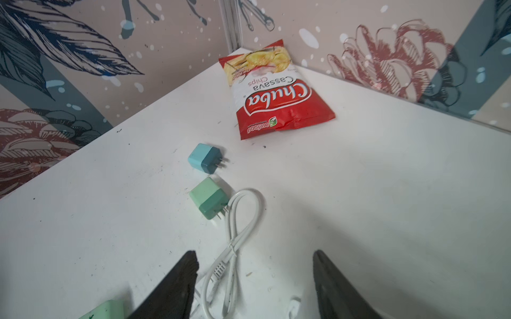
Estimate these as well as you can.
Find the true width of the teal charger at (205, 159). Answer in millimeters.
My estimate is 51 mm.
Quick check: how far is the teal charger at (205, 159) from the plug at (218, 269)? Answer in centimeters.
They're about 15.4 cm apart.
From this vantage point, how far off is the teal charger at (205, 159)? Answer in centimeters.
30.0 cm from the camera.
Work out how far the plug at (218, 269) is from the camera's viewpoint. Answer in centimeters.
That's 21.9 cm.
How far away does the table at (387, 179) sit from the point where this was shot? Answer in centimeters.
It's 27.1 cm away.
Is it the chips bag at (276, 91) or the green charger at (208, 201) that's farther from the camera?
That's the chips bag.
